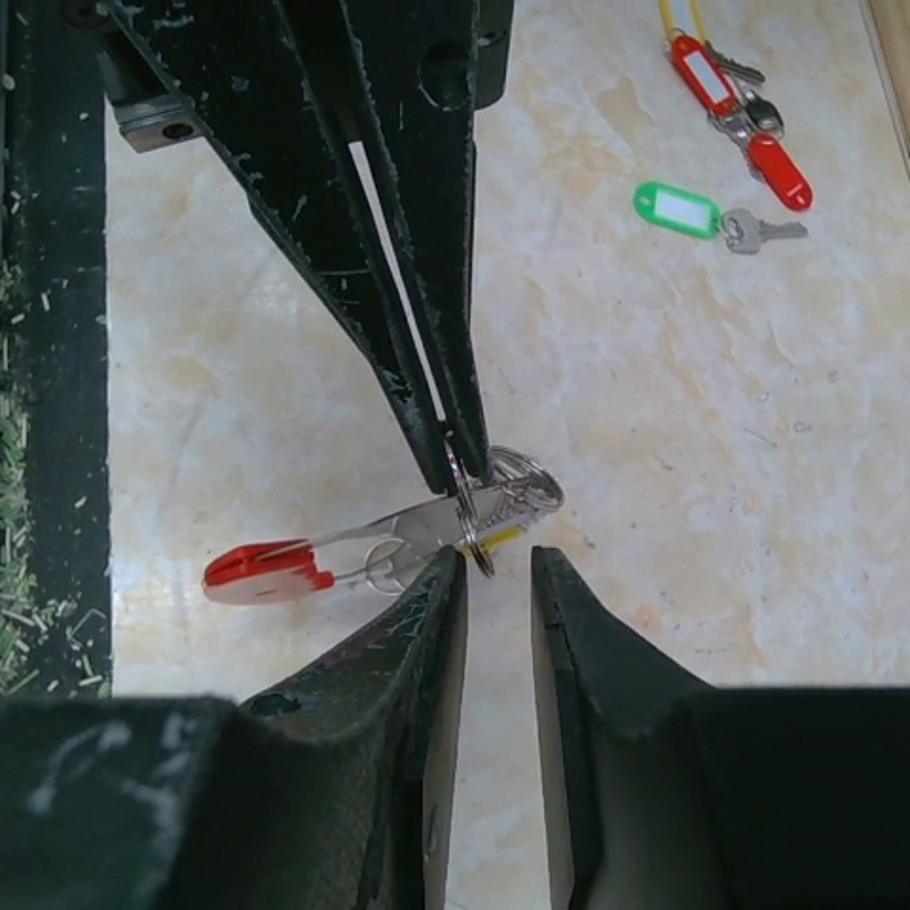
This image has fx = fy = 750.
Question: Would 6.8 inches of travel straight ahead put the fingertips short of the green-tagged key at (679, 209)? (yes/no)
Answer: yes

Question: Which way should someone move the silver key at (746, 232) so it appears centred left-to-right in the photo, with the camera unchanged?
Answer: left

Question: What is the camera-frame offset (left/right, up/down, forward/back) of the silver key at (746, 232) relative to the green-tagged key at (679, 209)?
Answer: 1.5 inches right; 0.3 inches down; 0.4 inches forward

